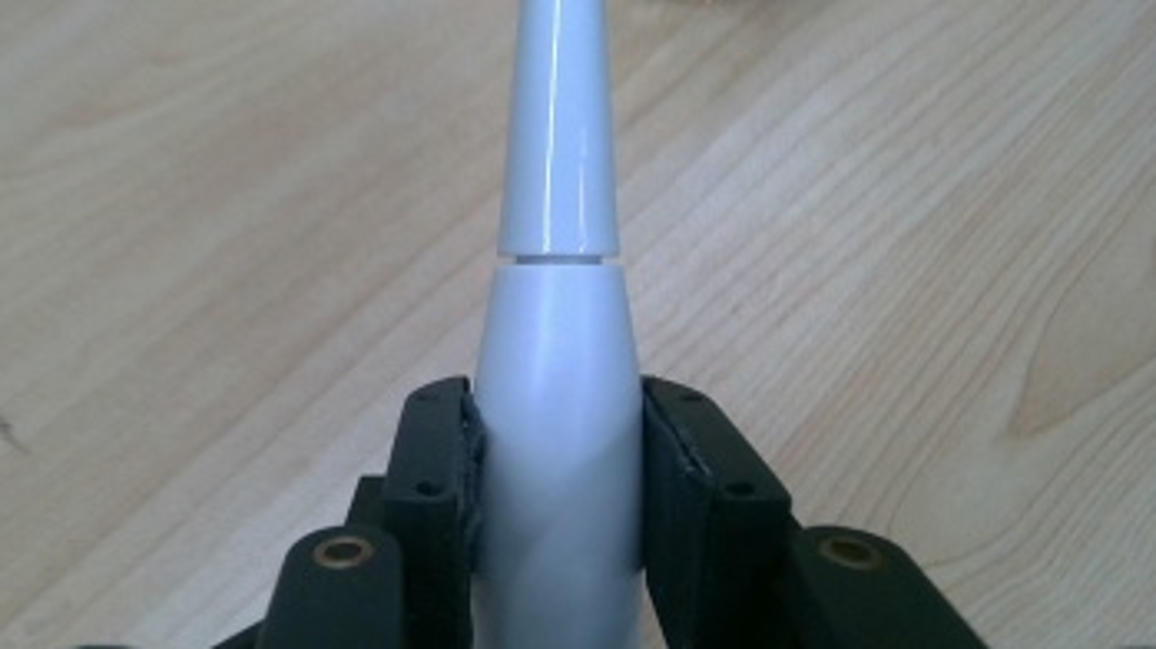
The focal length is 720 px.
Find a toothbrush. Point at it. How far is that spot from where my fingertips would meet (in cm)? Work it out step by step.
Where the fingertips would meet: pixel (538, 445), depth ≈ 11.4 cm
Toothbrush: pixel (558, 362), depth ≈ 9.1 cm
Ahead = object depth - fingertip depth = 9.1 - 11.4 = -2.3 cm
Right of the fingertips ≈ 0.1 cm
Down from the fingertips ≈ -1.2 cm
Distance = sqrt(ahead^2 + right^2 + down^2) = sqrt((-2.3)^2 + 0.1^2 + (-1.2)^2) = 2.6 cm
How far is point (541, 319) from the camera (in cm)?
9.1
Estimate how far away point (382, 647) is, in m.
0.059
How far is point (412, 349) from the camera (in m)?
0.183
